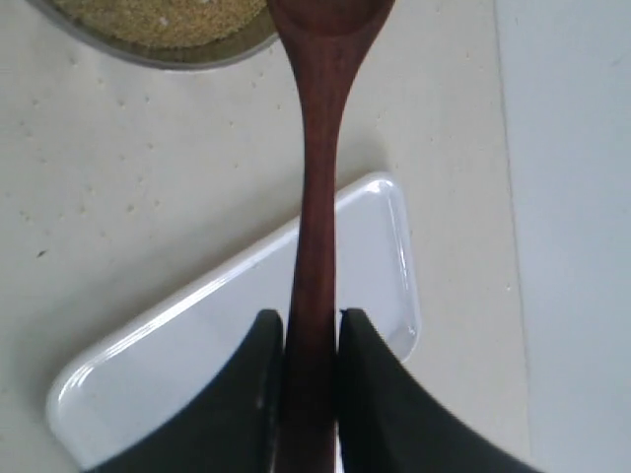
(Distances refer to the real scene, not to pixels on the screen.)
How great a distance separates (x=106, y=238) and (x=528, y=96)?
0.335 metres

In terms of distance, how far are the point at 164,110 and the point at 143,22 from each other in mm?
63

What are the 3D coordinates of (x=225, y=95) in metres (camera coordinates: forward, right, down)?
(0.264, -0.048, -0.066)

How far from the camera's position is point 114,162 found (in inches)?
9.45

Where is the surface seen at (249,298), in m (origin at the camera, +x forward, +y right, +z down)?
(0.319, -0.042, 0.054)

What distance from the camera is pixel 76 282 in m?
0.247

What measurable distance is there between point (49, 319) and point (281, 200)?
143mm

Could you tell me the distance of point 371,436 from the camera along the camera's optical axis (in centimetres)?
7.0

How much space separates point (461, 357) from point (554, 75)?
0.305 m

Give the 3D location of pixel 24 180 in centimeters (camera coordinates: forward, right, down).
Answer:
(21.9, -12.9, -1.6)

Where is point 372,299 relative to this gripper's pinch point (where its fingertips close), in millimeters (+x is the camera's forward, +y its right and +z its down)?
(277, 49, 36)

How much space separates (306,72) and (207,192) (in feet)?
0.555

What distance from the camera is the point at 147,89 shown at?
0.238 meters

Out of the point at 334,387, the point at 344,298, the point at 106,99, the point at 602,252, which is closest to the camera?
the point at 334,387

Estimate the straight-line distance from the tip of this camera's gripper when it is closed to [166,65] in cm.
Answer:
11.5

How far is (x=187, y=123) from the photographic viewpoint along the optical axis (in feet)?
0.841

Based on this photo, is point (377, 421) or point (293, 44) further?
point (293, 44)

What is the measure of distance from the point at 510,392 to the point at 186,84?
1.938 feet

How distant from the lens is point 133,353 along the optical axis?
0.919 feet

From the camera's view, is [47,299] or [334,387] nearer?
[334,387]

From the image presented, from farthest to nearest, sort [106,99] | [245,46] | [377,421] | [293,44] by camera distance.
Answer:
[106,99] → [245,46] → [293,44] → [377,421]

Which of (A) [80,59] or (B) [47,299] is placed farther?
(B) [47,299]

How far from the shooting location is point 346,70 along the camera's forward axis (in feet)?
0.392

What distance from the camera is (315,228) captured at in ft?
0.351

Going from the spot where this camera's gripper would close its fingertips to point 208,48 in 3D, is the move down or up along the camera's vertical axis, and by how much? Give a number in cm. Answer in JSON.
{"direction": "up", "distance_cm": 10.0}

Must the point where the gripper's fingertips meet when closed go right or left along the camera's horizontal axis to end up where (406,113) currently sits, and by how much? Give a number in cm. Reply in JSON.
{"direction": "right", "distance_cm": 6.8}

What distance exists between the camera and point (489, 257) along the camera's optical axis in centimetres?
49.2
